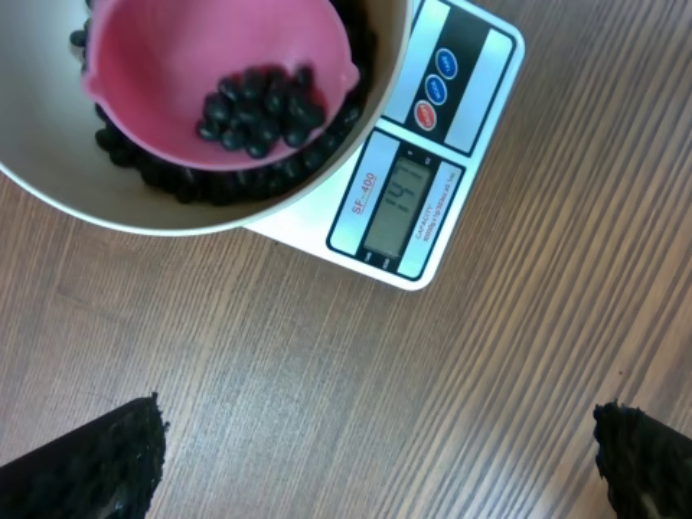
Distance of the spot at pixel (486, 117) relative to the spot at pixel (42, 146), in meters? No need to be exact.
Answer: Best guess: 0.20 m.
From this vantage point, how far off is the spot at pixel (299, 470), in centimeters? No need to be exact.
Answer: Its depth is about 29 cm.
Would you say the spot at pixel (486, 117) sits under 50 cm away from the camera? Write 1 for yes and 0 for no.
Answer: 1
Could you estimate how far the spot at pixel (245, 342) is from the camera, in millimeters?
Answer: The spot at pixel (245, 342) sits about 279 mm away.
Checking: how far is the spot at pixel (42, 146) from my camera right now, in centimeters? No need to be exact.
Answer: The depth is 19 cm.
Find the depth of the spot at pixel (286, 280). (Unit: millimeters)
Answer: I'd estimate 275 mm.
